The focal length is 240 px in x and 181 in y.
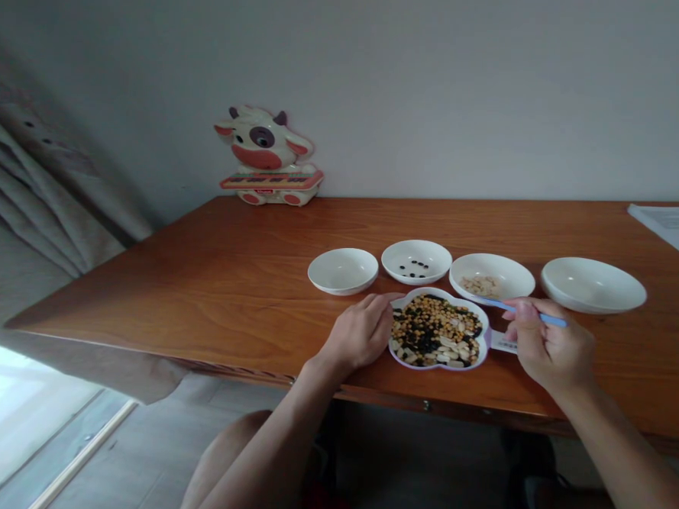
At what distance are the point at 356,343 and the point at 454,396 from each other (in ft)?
0.469

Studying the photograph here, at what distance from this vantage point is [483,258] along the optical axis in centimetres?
35.6

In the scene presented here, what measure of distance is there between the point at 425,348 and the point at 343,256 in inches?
9.16

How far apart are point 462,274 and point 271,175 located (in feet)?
2.071

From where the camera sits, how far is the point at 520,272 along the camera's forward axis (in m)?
0.322

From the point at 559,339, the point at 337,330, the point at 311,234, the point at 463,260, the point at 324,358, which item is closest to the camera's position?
the point at 559,339

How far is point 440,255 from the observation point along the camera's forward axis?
39.7 centimetres

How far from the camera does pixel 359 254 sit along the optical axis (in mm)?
425

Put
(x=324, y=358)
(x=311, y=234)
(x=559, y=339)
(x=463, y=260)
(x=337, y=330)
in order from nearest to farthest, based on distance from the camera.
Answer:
(x=559, y=339) < (x=324, y=358) < (x=337, y=330) < (x=463, y=260) < (x=311, y=234)

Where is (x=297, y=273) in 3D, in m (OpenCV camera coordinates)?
(-0.081, 0.050, 0.496)

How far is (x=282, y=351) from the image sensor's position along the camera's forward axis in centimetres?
35.8

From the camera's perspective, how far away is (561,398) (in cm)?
20.0

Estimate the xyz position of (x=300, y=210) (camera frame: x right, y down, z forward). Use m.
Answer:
(-0.113, -0.179, 0.743)

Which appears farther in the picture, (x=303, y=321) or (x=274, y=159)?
(x=274, y=159)

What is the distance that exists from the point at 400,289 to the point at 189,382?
0.921 m

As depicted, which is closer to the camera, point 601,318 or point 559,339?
point 559,339

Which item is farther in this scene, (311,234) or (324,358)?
(311,234)

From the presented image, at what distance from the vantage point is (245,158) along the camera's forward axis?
678 millimetres

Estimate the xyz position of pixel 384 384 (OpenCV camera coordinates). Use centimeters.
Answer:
(5.7, 21.3, 29.5)

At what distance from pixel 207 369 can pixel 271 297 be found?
673 mm

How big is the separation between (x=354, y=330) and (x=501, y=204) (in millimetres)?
569

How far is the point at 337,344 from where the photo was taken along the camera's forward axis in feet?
0.984

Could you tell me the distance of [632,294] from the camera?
0.263m
